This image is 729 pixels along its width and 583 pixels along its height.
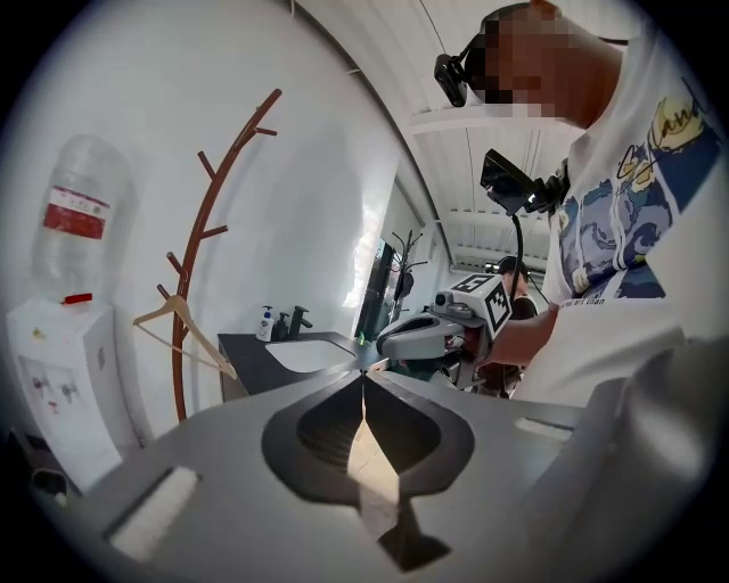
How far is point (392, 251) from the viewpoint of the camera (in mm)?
2243

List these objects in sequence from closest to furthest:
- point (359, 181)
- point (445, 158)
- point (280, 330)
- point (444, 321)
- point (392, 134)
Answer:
1. point (444, 321)
2. point (280, 330)
3. point (359, 181)
4. point (392, 134)
5. point (445, 158)

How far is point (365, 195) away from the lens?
4.049 feet

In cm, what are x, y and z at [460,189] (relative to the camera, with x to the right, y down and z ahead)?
(138.2, -145.6, 210.0)

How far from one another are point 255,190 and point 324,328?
0.921m

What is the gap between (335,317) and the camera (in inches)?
49.12

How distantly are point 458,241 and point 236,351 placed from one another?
4.512 meters

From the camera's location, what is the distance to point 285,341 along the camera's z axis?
83.0cm

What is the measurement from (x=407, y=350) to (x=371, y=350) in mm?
966

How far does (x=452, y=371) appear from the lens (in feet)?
0.658

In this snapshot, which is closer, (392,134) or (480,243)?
(392,134)

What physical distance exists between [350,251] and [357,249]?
8.1cm

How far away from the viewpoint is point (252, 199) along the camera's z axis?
0.638 m

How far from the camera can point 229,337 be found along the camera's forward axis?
2.080 feet

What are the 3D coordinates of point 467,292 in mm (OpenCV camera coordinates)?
(135, 3, 208)

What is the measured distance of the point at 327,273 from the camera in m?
1.102

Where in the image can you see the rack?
(193,241)

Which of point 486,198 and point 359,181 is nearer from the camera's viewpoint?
point 359,181

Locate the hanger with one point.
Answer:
(183, 326)
